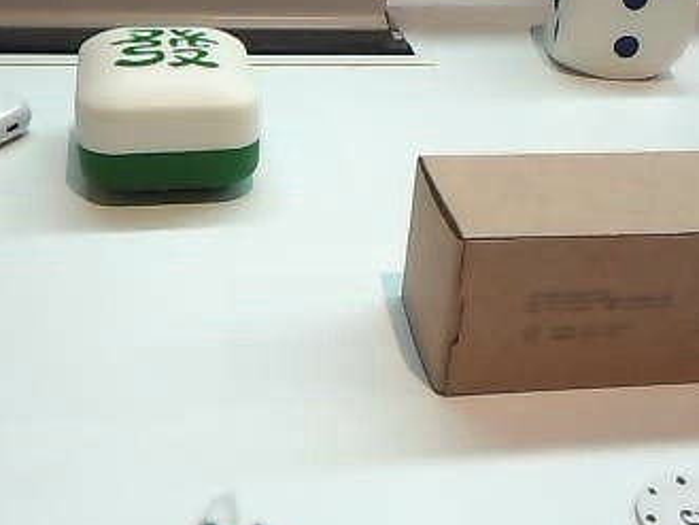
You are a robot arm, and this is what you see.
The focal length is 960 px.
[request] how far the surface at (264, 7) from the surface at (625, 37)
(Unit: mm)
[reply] Approximately 256 mm.
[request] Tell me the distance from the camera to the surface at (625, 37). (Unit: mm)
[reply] Approximately 617 mm.
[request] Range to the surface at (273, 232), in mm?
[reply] Approximately 446 mm.
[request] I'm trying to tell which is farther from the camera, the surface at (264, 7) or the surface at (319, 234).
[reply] The surface at (264, 7).
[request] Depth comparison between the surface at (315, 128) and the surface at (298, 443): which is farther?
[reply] The surface at (315, 128).
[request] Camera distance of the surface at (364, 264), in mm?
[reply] Approximately 429 mm.
